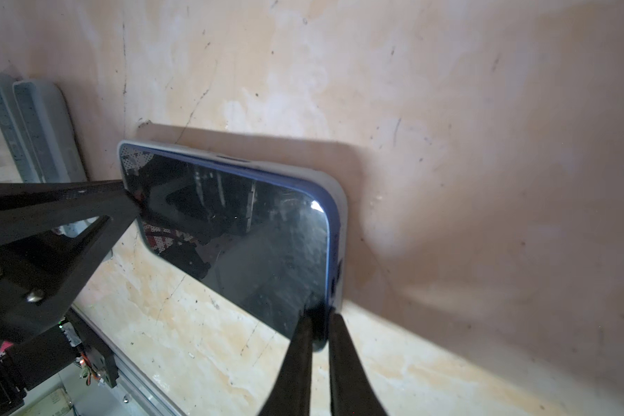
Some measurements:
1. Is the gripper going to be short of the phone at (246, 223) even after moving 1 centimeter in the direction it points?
yep
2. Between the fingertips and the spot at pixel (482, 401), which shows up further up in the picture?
the fingertips
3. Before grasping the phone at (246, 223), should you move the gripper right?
nope
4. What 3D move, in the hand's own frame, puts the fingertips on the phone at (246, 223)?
left by 29 mm, up by 36 mm, forward by 22 mm
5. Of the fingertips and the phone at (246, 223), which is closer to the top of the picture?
the phone at (246, 223)
